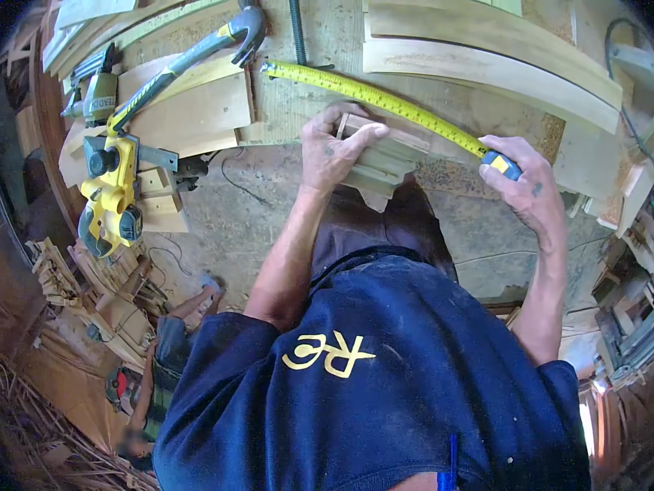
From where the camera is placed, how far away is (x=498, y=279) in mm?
1431

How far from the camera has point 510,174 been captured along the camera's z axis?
23.8cm

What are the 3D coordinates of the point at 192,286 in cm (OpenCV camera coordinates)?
(-115.1, 34.0, 191.5)

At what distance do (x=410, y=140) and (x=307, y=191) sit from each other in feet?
0.506

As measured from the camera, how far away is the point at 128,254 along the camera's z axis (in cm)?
166.5

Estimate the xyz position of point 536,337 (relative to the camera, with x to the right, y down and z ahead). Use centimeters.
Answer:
(27.2, 11.6, 22.7)

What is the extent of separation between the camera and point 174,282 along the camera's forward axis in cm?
194.5

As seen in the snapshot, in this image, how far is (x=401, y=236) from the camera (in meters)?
0.561

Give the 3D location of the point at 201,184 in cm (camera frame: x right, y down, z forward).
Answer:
(-74.1, -36.6, 133.9)

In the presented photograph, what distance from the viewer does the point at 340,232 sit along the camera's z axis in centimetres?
52.6

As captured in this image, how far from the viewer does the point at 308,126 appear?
11.61 inches

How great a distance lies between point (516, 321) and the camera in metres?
0.280

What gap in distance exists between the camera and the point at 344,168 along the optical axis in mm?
314
